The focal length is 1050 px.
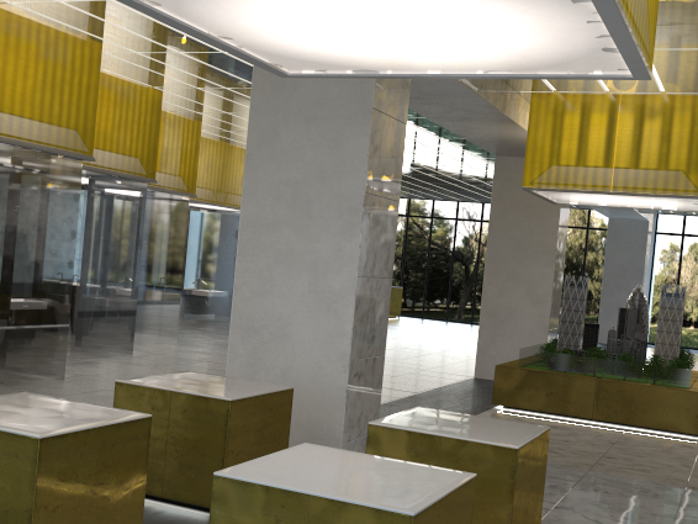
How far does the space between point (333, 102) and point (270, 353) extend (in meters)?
3.14

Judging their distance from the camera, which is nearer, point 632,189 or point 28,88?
point 28,88

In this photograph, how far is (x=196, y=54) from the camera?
18.4 meters

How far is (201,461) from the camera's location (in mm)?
9839

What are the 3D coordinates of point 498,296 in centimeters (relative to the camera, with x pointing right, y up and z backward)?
(349, -83, -2602)

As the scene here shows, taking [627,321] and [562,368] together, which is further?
[627,321]

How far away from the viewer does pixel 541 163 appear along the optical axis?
1988 centimetres

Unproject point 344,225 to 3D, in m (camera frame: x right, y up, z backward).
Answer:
(-0.08, 0.44, -12.70)

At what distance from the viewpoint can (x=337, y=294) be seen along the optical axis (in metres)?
12.7

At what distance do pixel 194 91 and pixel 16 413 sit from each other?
625 inches

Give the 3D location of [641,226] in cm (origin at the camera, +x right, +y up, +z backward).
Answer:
(1214, 150, -4683)

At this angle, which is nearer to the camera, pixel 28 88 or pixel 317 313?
pixel 317 313

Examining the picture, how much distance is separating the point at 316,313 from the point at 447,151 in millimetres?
18604

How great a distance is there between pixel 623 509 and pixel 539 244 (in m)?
13.6

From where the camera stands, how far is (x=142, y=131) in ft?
73.3

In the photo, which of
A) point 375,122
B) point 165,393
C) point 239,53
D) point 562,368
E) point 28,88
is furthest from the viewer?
point 562,368

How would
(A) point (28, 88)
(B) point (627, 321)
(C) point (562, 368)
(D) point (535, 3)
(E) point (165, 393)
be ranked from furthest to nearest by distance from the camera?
(B) point (627, 321)
(C) point (562, 368)
(A) point (28, 88)
(E) point (165, 393)
(D) point (535, 3)

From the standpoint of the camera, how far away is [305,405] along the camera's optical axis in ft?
42.0

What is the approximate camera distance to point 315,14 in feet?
23.1

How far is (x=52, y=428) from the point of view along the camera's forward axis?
728cm

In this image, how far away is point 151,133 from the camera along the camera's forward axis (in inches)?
893

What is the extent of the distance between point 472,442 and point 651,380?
11659mm

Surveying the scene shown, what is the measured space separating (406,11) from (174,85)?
628 inches
